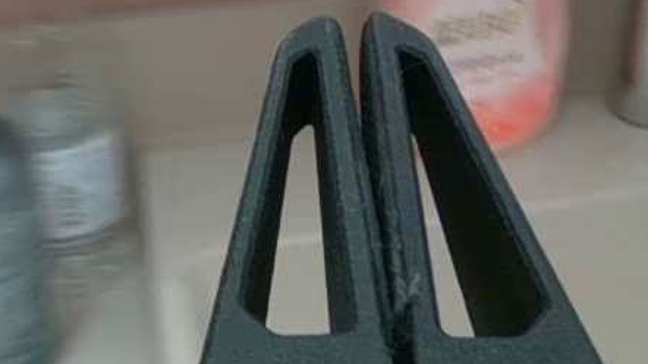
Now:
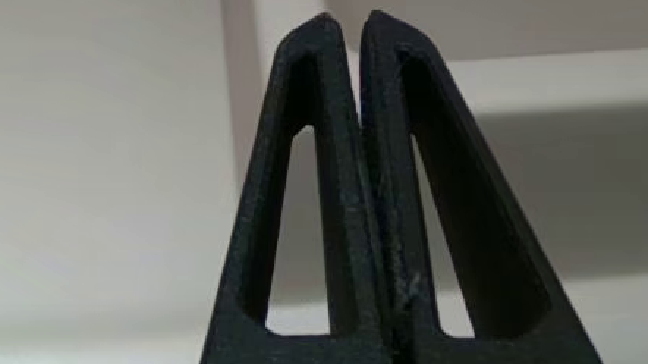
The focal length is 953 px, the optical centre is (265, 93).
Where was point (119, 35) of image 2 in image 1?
out of view
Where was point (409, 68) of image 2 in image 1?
on the gripper
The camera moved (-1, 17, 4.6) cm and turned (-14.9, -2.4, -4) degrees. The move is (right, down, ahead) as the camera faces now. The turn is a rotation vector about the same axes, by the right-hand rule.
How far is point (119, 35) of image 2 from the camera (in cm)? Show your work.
Match in image 1: out of view, so can't triangulate
Depth by eye ~ 28.8 cm
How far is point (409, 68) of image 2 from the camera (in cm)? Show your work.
Match in image 1: it moves with the camera, so can't triangulate
Depth by eye ~ 12.6 cm
